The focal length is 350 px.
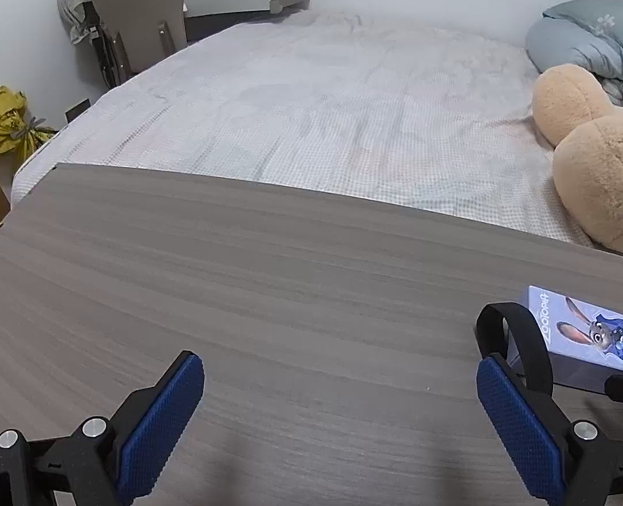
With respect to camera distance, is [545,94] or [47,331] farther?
[545,94]

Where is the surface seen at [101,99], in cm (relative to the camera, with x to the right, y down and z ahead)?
(-56.2, -40.1, 74.0)

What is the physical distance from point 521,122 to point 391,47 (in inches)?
20.57

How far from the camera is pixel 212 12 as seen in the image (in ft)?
3.852

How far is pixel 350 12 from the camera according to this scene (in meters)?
1.377

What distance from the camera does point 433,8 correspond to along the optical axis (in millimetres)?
1235

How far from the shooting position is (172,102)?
66.6 centimetres

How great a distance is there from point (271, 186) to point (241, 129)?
31.6 cm

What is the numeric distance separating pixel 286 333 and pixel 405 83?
70.7 centimetres

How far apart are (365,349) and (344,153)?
370mm

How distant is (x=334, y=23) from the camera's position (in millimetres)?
1178

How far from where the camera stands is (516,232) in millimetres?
249

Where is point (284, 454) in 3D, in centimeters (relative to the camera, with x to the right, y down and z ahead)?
(-1.5, 9.9, 15.2)

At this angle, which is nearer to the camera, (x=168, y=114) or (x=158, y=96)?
(x=168, y=114)

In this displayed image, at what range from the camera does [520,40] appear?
117.2 centimetres

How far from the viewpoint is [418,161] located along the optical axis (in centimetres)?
48.8

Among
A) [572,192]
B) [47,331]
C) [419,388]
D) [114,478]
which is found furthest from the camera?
[572,192]

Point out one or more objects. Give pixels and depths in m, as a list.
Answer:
- desk [283, 288]: 0.222 m
